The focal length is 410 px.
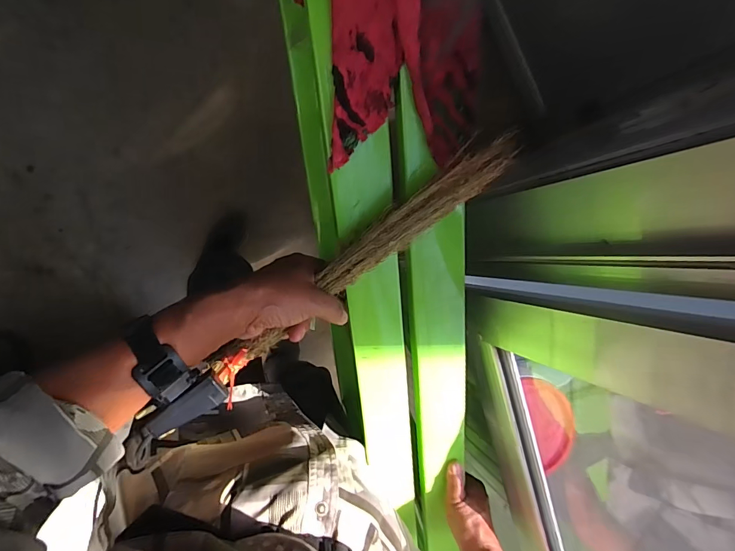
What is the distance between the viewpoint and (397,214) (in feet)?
1.310

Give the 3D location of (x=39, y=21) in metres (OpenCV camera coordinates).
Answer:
(-0.998, -0.773, 1.154)

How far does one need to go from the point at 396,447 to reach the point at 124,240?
114.2 cm

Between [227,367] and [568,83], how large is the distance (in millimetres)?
1397

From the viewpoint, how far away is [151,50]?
1193 mm

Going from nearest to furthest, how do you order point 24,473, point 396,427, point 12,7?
point 24,473 < point 396,427 < point 12,7

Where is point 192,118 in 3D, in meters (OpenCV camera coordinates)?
(-0.565, -0.506, 1.273)

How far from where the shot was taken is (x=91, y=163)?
1234mm

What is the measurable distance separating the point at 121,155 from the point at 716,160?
55.59 inches

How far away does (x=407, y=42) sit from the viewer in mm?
353

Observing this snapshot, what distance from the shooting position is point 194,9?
1207 mm

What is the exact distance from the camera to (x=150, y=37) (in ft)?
3.876

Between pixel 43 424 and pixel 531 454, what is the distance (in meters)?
0.523

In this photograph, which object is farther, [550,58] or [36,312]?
[550,58]

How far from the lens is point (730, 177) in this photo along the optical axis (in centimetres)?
52.0

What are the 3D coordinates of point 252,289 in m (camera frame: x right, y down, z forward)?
(-0.104, 0.013, 0.361)

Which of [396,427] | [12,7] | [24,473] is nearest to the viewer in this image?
[24,473]

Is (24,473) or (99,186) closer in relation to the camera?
(24,473)

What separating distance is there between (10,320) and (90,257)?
1.011 feet

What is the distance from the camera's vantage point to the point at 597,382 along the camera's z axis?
0.658m

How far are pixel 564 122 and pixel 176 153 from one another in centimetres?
125.3

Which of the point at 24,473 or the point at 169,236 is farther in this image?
the point at 169,236

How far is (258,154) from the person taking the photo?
1310 millimetres
